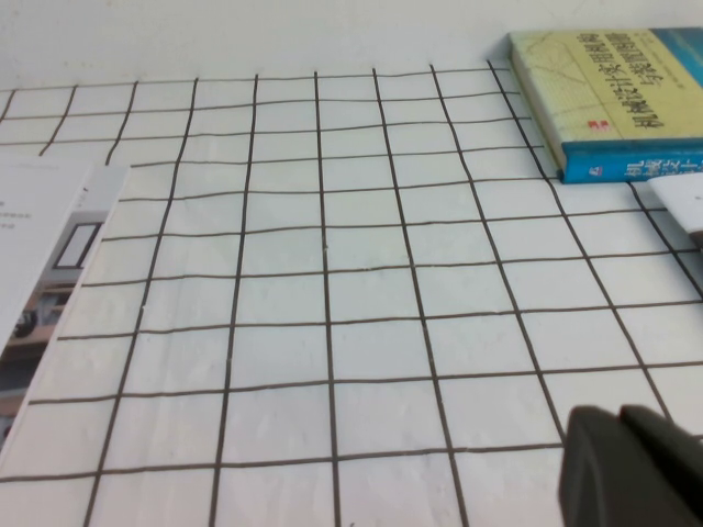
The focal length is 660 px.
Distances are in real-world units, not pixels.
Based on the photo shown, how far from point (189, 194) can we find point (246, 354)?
0.480ft

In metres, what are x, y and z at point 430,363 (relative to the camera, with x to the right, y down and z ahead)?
(0.039, 0.042, 0.323)

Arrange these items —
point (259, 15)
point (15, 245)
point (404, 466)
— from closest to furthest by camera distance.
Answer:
point (404, 466) → point (15, 245) → point (259, 15)

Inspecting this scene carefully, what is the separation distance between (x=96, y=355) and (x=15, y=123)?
260mm

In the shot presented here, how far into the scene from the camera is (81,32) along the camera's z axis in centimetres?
51.9

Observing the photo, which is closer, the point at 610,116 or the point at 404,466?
the point at 404,466

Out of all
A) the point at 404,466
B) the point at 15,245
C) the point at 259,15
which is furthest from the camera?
the point at 259,15

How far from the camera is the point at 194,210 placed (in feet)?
1.370

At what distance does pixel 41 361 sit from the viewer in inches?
12.76

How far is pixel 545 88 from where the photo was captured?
1.574 feet

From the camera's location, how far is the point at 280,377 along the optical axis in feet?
1.040

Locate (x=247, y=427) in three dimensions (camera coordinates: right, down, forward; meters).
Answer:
(-0.045, 0.066, 0.296)

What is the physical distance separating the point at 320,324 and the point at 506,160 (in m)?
0.195

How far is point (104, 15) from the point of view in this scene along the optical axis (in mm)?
512

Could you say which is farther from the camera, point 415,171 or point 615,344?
point 415,171

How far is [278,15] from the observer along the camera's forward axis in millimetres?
523

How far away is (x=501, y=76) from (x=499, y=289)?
0.829 ft

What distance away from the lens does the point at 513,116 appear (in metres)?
0.496

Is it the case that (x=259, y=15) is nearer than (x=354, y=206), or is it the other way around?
(x=354, y=206)

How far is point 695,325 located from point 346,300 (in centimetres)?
17.8

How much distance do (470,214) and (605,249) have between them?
0.080 meters

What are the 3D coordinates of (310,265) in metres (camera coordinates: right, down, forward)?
(-0.022, -0.007, 0.377)

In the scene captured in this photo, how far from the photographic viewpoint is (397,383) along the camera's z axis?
31.4 centimetres
